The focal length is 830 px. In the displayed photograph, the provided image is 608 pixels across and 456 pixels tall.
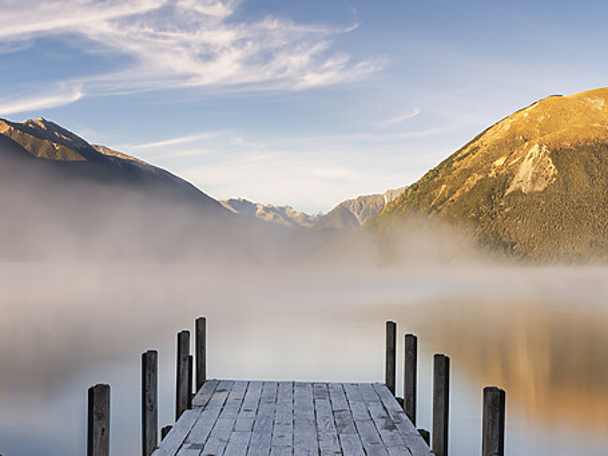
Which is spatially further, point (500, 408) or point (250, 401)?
point (250, 401)

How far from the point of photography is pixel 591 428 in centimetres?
1636

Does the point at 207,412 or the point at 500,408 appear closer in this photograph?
the point at 500,408

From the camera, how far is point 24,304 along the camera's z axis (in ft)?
174

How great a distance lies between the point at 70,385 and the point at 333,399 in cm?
1081

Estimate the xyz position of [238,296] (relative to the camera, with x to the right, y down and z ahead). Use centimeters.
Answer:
(-536, 567, 6745)

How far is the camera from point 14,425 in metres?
15.8

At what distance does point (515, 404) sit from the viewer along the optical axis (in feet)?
62.6

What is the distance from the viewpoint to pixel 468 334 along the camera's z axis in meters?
36.3

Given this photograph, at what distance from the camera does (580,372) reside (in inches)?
976

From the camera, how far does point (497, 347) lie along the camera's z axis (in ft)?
103

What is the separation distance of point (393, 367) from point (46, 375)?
11.9 m

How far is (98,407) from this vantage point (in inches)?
294

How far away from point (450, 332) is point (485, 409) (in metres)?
30.5

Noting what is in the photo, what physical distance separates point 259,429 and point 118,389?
1124 centimetres

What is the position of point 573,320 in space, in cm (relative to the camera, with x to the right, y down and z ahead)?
(1427, 498, 4433)

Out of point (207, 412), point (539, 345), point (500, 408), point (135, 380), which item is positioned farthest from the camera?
point (539, 345)

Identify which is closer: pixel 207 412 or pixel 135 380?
pixel 207 412

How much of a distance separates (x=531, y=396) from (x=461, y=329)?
18.8 m

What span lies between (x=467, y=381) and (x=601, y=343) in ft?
41.5

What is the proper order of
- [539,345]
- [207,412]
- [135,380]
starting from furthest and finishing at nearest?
[539,345] > [135,380] > [207,412]

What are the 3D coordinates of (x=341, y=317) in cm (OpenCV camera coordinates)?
(201, 494, 4497)

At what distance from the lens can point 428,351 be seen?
98.2ft
